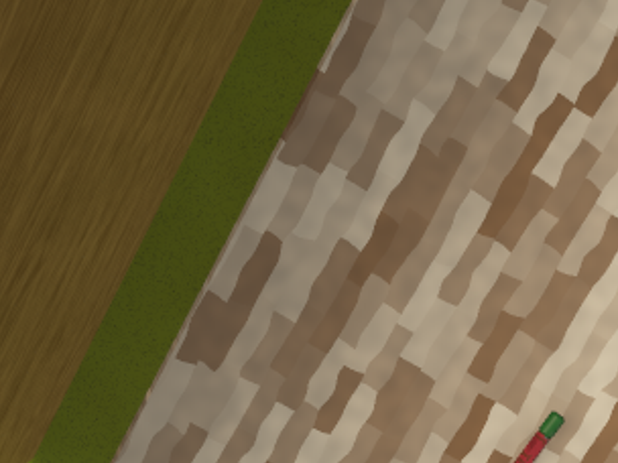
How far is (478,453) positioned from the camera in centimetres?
35.3

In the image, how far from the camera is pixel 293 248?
13.96 inches

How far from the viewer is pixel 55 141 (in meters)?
0.798

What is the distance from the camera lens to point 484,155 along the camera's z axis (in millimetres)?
345

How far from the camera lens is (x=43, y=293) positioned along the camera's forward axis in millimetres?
983

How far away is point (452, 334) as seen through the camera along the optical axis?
0.351 meters

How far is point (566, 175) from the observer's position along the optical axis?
0.342 metres

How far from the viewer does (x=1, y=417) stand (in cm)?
106.7
